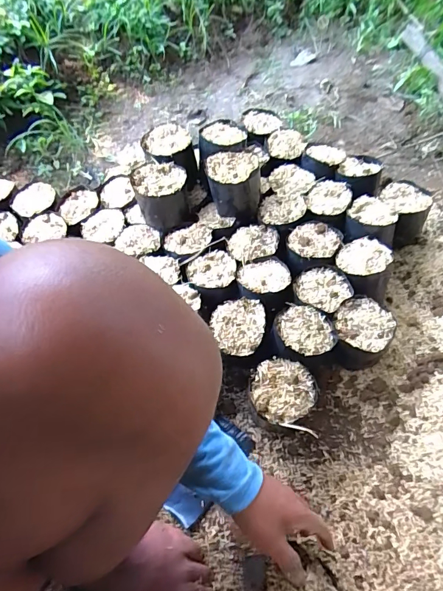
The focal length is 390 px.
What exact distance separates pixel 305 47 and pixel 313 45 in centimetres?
3.1

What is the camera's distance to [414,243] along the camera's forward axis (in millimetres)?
792

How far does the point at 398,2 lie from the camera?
1.21 metres

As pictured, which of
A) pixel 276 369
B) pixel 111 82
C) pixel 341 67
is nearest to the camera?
pixel 276 369

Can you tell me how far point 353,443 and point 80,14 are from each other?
3.991 ft

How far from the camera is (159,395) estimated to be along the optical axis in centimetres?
17.9

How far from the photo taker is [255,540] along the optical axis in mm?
406

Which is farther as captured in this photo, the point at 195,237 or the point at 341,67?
the point at 341,67

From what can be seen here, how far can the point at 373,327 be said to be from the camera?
58.8 centimetres

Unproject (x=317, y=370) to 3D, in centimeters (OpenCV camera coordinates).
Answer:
(15.6, 12.1, 62.9)

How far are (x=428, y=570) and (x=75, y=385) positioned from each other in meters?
0.52

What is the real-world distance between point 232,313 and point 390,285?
1.117ft

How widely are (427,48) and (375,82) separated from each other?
0.18 metres

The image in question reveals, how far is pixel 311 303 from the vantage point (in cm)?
63.7

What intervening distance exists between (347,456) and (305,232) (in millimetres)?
379

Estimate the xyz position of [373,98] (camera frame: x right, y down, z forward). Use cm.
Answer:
(44.8, -57.9, 112.2)

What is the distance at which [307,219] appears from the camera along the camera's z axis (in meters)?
0.72

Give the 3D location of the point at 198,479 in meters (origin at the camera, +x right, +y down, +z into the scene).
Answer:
(-0.024, 0.189, 0.406)

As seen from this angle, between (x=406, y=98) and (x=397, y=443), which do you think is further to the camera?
(x=406, y=98)

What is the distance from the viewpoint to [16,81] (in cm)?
93.0

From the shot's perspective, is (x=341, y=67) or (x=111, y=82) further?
(x=341, y=67)

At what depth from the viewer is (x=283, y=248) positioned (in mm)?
704

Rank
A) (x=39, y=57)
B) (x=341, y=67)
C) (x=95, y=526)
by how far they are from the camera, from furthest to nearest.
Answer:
(x=341, y=67) → (x=39, y=57) → (x=95, y=526)
